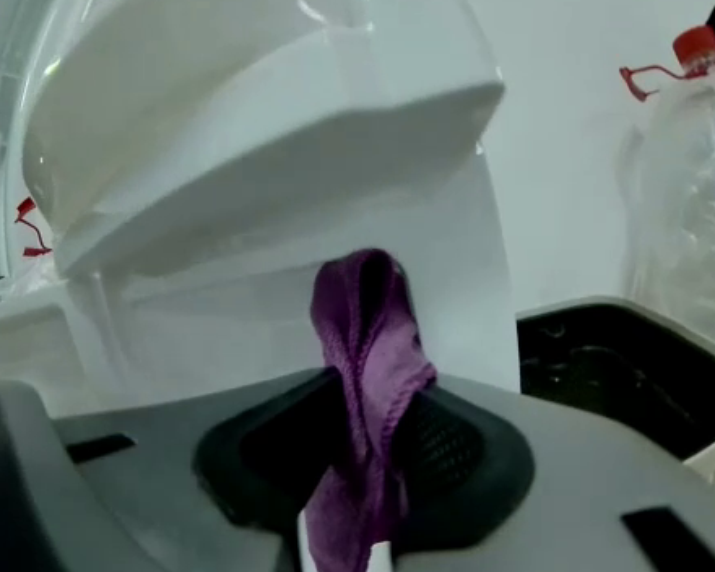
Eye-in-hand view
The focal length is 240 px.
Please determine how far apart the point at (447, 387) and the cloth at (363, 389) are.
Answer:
Looks like 0.033 m.
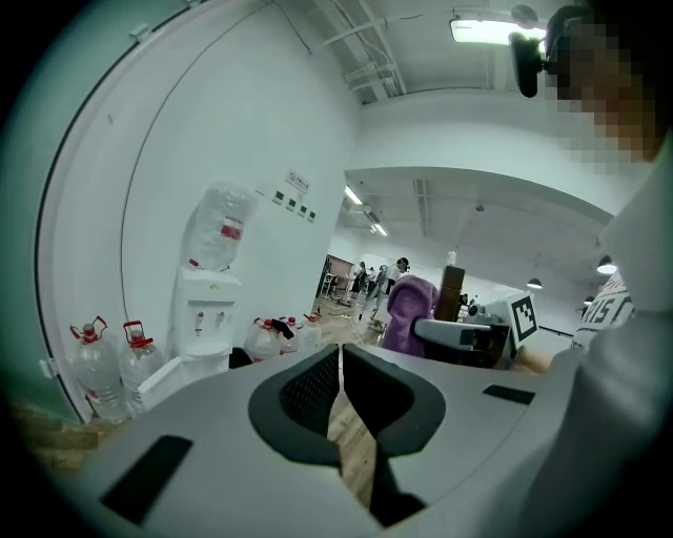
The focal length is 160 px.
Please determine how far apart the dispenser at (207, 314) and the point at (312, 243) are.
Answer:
Looks like 1.085 m.
